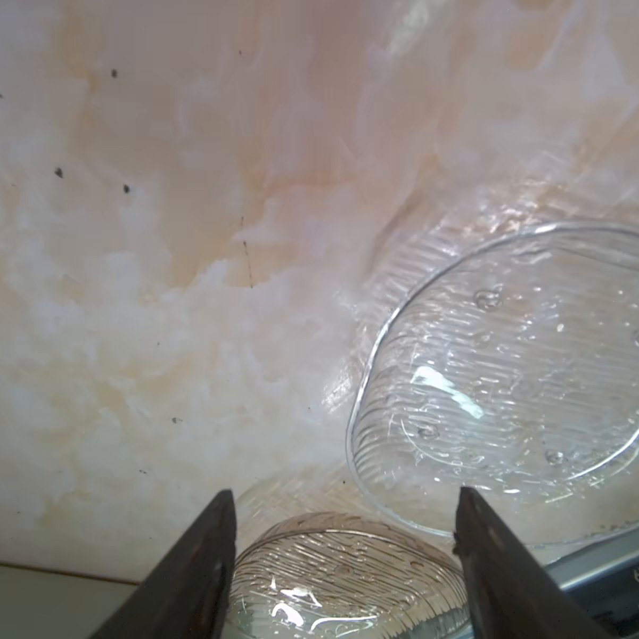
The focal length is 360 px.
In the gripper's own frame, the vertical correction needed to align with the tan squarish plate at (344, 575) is 0.16m down.
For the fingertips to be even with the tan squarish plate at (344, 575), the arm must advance 0.07m.
